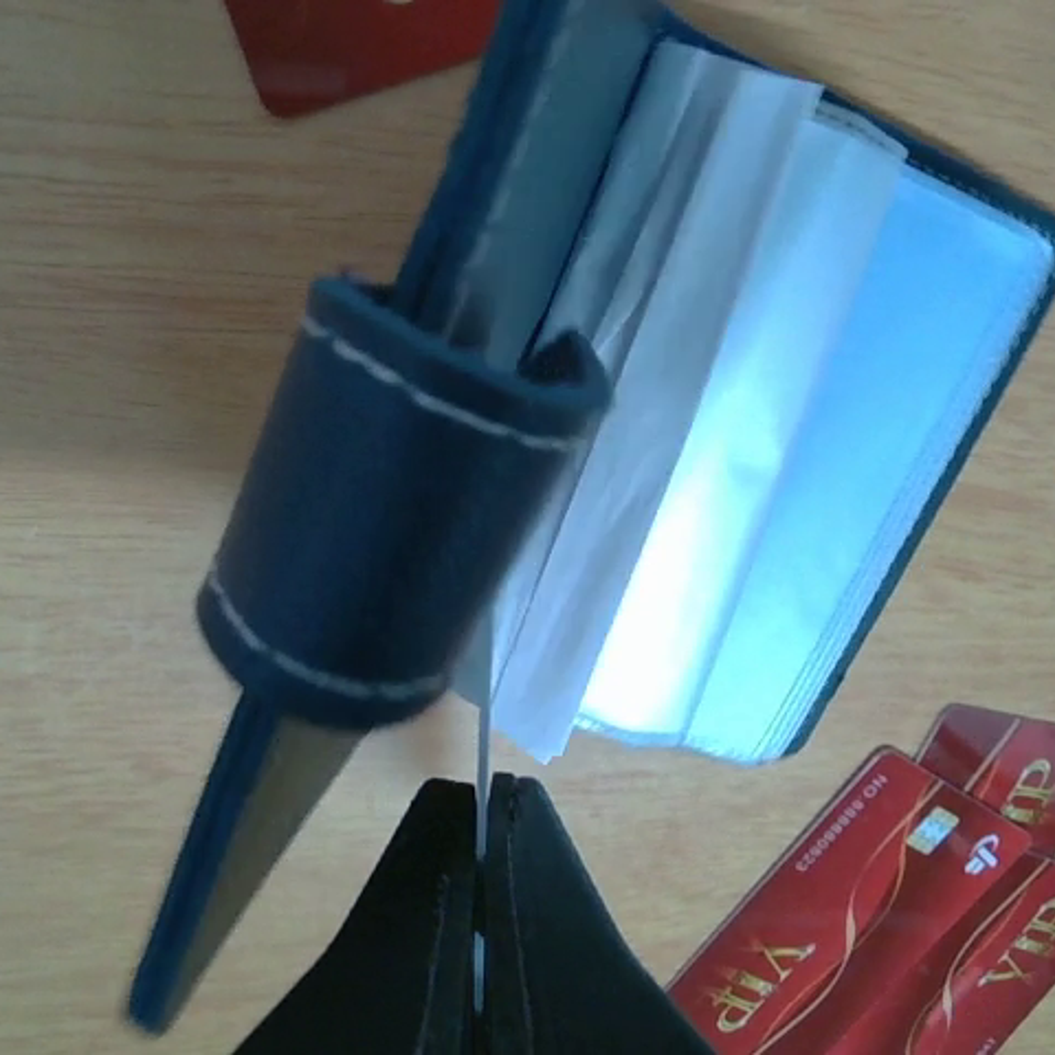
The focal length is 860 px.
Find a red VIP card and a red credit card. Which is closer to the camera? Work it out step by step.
Red VIP card: pixel (317, 53), depth ≈ 10.7 cm
Red credit card: pixel (904, 851), depth ≈ 18.6 cm
Compare the depths: 10.7 < 18.6
Closer to the camera: red VIP card
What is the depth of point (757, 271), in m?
0.109
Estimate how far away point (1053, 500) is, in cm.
16.0
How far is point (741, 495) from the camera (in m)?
0.124
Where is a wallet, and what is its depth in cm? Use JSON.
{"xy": [684, 251], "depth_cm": 10.5}
